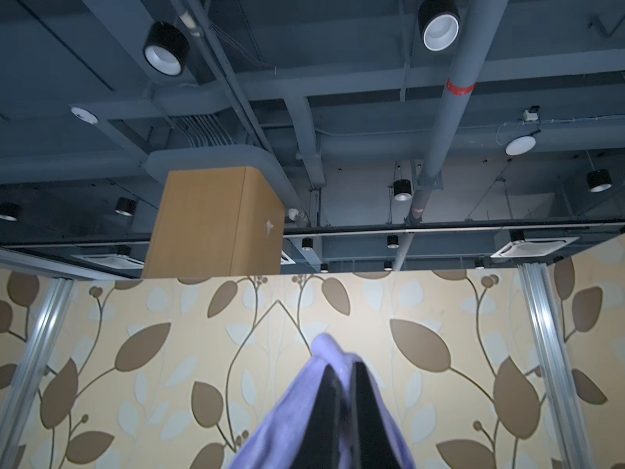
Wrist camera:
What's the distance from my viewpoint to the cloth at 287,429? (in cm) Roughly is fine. The cloth at 287,429 has a depth from the camera of 10 cm.
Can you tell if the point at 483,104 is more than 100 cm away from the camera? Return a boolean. true
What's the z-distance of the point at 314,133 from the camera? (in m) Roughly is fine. In this image, the depth of the point at 314,133 is roughly 2.25 m.
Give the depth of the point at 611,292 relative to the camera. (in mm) The z-distance from the camera to the point at 611,292 is 386 mm.
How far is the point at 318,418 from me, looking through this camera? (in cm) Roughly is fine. The depth of the point at 318,418 is 7 cm.
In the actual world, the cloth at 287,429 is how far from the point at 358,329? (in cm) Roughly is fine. The straight-line distance between the cloth at 287,429 and the point at 358,329 is 54 cm.
